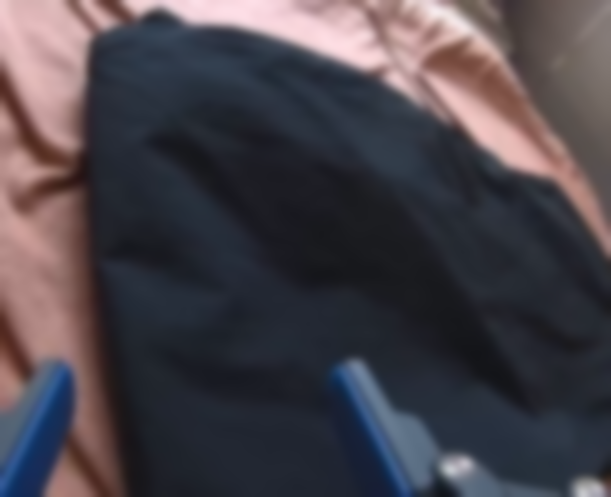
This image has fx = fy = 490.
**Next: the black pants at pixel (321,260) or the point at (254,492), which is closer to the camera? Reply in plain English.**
The closer one is the point at (254,492).

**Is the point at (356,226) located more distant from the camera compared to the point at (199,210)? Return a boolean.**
true

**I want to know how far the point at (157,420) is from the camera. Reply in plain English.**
12.5 centimetres.

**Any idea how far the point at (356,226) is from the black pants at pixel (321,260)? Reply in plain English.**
About 2.4 centimetres.

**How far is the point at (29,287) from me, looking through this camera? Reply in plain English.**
It's 13.2 centimetres away.

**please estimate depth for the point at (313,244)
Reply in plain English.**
It's roughly 19.3 centimetres from the lens.

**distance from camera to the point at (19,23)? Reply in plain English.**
Looks like 19.9 centimetres.

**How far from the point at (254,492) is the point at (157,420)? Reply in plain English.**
Roughly 3.5 centimetres.

